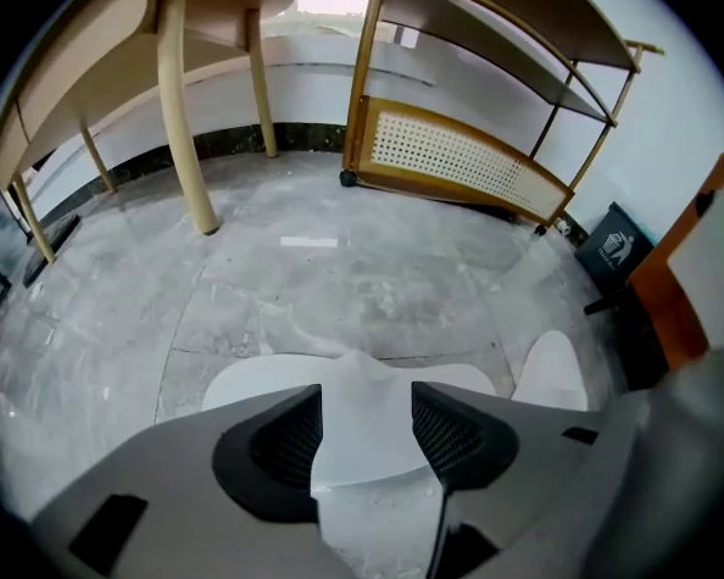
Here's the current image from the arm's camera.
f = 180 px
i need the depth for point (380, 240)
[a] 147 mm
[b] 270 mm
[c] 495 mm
b
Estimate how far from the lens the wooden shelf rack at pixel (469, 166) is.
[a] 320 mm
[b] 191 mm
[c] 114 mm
a
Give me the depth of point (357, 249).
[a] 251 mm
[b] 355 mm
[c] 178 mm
a
